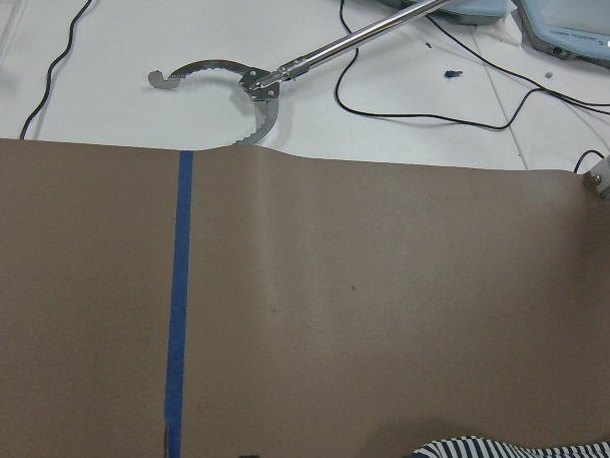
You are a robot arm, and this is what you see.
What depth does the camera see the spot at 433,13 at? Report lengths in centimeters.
approximately 72 cm
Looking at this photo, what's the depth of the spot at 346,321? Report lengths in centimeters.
approximately 32 cm
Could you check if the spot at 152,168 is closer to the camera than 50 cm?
yes
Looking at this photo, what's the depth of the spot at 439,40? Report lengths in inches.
approximately 27 in
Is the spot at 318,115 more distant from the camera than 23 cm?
yes
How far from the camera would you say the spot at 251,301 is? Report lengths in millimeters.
approximately 314 mm
